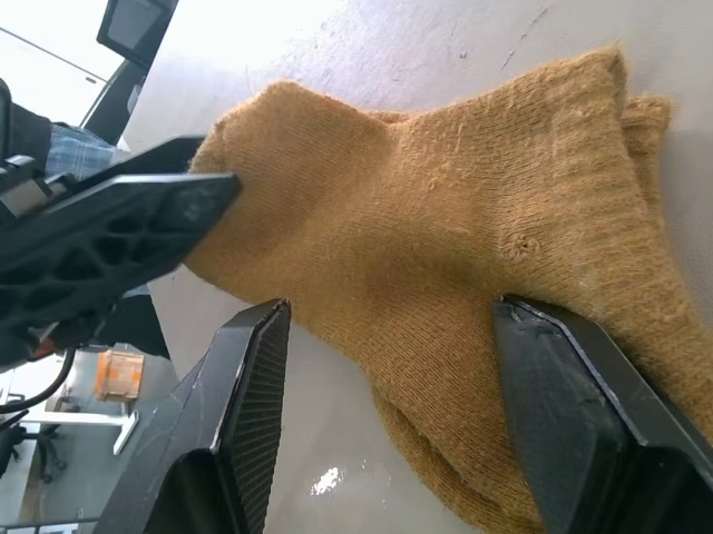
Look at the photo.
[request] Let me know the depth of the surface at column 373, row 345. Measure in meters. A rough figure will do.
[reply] About 0.11 metres.
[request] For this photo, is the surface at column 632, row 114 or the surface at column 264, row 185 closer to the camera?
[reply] The surface at column 632, row 114 is nearer.
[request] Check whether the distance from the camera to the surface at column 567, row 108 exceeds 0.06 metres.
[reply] Yes
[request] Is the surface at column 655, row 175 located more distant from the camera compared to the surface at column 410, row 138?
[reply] No
